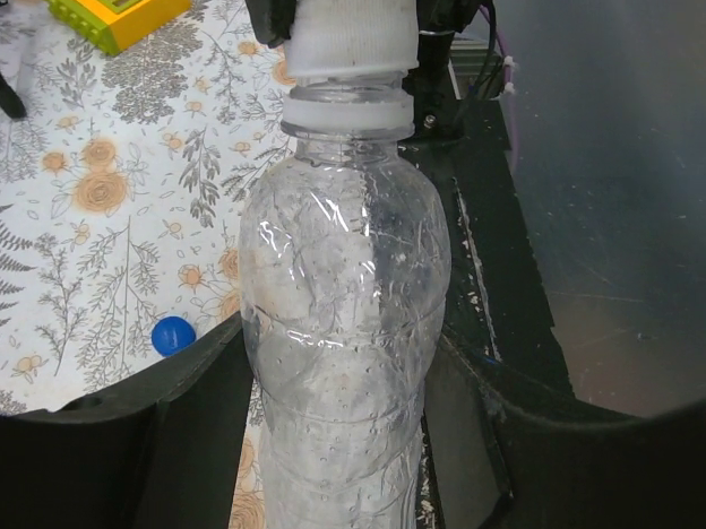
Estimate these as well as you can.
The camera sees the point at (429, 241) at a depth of 10.3 centimetres.
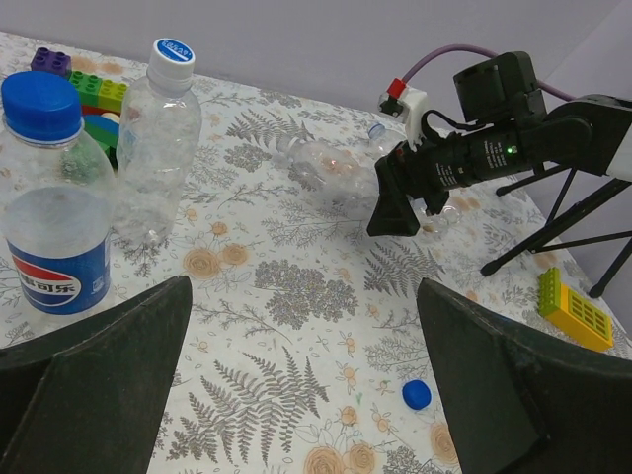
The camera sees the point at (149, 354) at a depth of 11.2 centimetres.
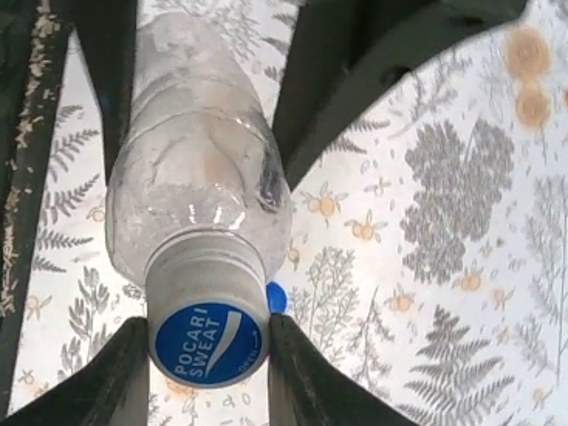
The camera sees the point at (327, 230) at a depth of 44.7 centimetres.
